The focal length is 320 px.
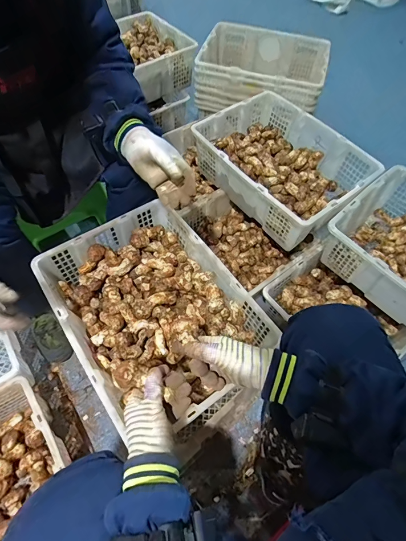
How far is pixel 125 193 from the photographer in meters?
0.873

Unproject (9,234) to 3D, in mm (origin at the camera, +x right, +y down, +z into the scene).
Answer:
(-384, -72, 628)

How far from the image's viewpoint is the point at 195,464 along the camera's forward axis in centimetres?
79.8

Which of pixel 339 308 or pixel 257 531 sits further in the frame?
pixel 257 531

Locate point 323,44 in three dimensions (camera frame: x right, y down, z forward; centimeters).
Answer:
(49.8, -93.5, 130.5)

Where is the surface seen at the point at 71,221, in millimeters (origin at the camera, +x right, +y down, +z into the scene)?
(-454, -170, 1093)

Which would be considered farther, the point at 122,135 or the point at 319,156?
the point at 319,156

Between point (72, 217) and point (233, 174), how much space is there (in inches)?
22.55

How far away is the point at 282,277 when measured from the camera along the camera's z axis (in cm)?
90.4

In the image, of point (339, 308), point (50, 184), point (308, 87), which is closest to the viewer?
point (339, 308)

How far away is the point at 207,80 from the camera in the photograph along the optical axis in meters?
1.243

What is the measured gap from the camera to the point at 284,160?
101.9 centimetres

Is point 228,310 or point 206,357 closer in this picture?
point 206,357

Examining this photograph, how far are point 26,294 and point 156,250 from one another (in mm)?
395

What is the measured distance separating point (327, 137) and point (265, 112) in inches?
10.02

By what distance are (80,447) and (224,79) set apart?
4.330 ft

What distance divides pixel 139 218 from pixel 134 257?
130mm

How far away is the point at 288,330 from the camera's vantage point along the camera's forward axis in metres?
0.587

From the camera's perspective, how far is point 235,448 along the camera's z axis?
2.709 feet

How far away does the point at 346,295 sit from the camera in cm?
91.7

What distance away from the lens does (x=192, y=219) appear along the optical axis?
102.4 cm

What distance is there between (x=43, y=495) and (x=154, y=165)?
1.706ft

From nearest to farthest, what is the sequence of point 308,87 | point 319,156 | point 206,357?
point 206,357 < point 319,156 < point 308,87
